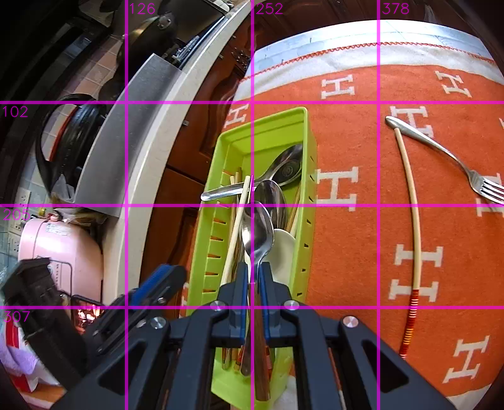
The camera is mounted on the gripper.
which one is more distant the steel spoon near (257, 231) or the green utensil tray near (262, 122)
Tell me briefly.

the green utensil tray

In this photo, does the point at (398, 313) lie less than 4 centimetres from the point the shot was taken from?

no

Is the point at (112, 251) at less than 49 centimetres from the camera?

yes

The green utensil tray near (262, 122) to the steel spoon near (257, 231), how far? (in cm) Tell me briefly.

~12.5 centimetres

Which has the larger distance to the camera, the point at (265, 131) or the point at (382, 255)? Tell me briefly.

The point at (265, 131).

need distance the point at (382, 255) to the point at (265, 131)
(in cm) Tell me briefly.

That's roughly 17.5 centimetres.

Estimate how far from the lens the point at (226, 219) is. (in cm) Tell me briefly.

That's 22.9 centimetres.

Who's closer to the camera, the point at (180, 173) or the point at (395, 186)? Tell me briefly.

That's the point at (395, 186).

